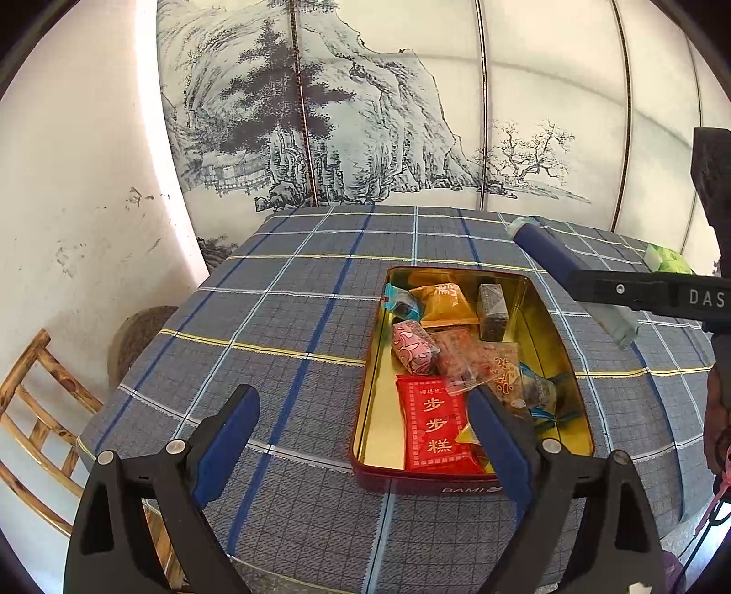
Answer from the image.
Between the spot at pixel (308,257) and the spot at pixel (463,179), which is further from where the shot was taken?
the spot at pixel (463,179)
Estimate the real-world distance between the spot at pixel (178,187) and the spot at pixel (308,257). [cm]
about 71.2 centimetres
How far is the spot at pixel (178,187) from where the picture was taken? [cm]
about 76.2 centimetres
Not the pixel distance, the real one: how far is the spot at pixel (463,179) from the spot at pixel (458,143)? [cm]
about 10.8 centimetres
